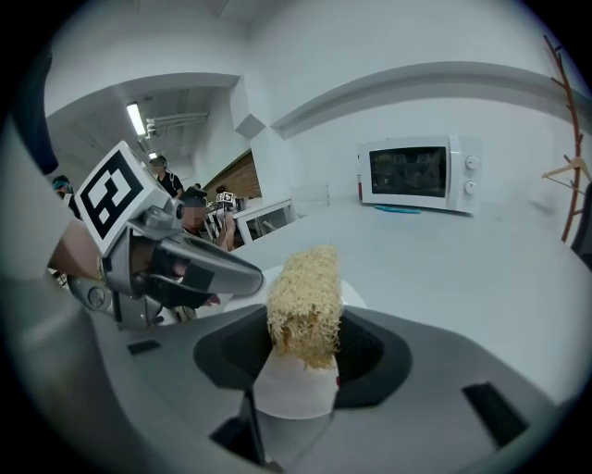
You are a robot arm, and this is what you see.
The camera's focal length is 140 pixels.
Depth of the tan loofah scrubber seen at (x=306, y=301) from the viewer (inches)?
3.2in.
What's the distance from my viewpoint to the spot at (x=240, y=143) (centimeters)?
170.5cm.
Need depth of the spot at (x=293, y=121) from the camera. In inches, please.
44.5in.
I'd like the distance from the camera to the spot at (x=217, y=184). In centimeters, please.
306.8cm.
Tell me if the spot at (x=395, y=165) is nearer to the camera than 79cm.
Yep.
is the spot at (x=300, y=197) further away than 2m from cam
Nope.
